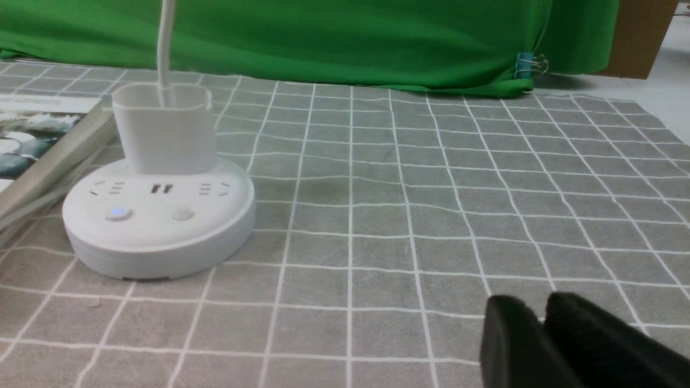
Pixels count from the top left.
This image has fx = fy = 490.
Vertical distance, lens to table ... 24.8 cm
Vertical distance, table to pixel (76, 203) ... 3.0 cm
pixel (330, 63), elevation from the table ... 2.1 cm
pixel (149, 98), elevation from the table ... 8.5 cm
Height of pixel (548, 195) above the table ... 0.0 cm
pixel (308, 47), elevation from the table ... 4.0 cm
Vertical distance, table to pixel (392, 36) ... 6.4 cm
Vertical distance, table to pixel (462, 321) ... 0.0 cm
